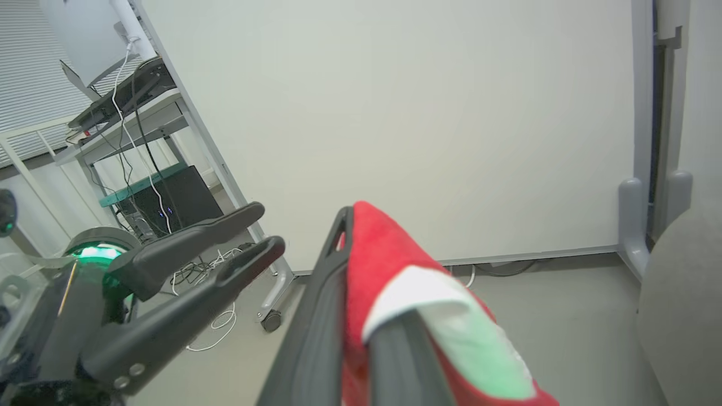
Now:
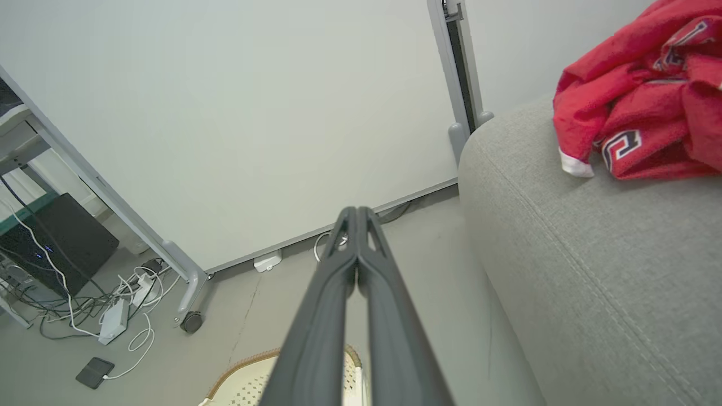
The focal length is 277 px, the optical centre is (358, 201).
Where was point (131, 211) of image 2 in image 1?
[243, 201]
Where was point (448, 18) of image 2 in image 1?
[658, 45]
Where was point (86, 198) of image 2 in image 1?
[206, 170]
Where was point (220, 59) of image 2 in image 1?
[362, 68]
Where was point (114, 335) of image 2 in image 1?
hidden
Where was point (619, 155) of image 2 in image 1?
out of view
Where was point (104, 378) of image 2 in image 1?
[186, 347]
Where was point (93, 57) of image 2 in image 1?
[243, 53]
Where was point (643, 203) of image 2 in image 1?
out of view
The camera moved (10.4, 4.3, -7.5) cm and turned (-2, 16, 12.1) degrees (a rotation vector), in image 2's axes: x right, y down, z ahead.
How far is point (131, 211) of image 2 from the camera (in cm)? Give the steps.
In image 1: (243, 201)
Lens distortion: small
Without the rotation = (243, 201) rotated by (2, -16, -12.1) degrees = (140, 228)
Disparity in y = 228 - 211 = 17 px
Pixels from centre = 228 - 201 = 27 px
Depth = (focal length · move down - pixels from centre · move ahead) / disparity = (277 · 4.3 - 27 · (-7.5)) / 17 = (1191.1 - (-202.5)) / 17 = 1393.6 / 17 = 82.0 cm
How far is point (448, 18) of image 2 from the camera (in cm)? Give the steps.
In image 1: (658, 45)
Lens distortion: too large to triangulate
Depth by eye ≈ 60.2 cm
